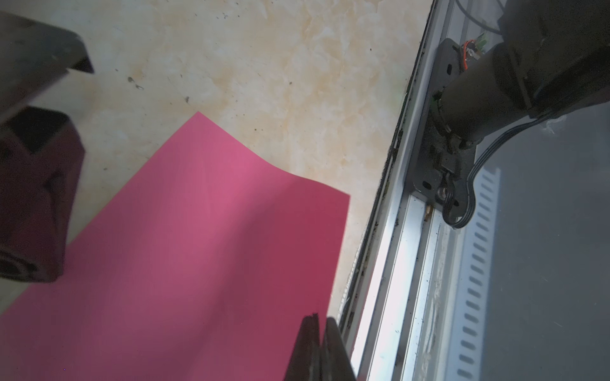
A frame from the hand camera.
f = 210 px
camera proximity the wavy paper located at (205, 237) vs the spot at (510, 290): the wavy paper located at (205, 237)
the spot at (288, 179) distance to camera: 17.0 cm
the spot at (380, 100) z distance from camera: 22.1 cm
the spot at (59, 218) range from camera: 9.2 cm
